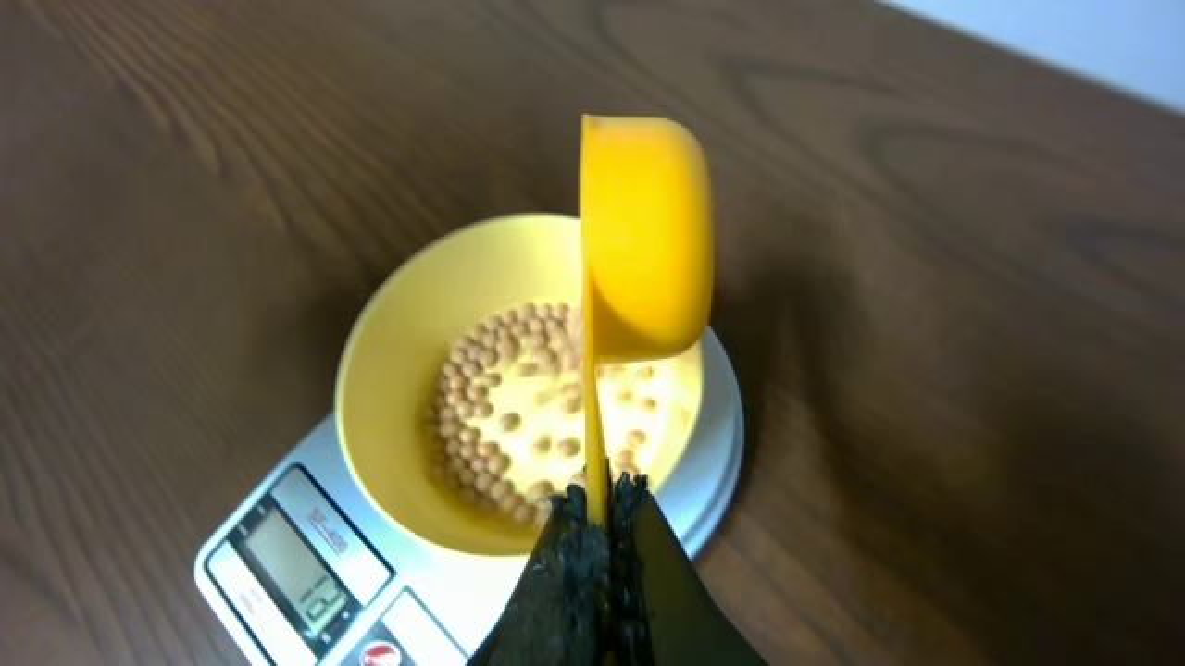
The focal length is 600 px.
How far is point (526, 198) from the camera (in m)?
0.331
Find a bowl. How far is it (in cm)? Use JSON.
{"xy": [504, 261], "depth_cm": 22.6}
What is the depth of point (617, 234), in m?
0.116
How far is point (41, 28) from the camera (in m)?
0.451
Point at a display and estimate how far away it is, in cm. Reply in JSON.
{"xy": [315, 594], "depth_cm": 23.0}
